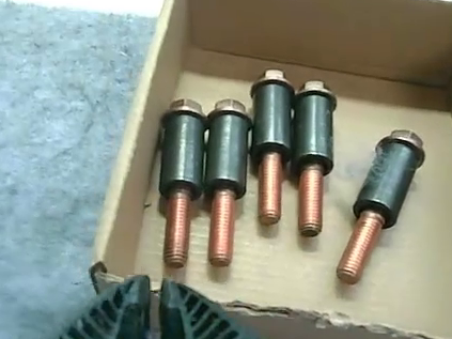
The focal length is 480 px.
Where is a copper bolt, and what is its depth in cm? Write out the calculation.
Pixel: (361, 245)
Endpoints: (344, 283), (375, 212)
Apparent span = √((375 - 344)² + (283 - 212)²) = 77 px
Real span ≈ 3.2 cm
Depth = focal length × real span / apparent span = 480 × 3.2 / 77 = 19.9 cm
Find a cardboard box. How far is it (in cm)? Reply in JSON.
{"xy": [425, 66], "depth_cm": 24.3}
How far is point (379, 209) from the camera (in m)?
0.194
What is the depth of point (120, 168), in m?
0.152
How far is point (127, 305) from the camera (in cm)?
11.4
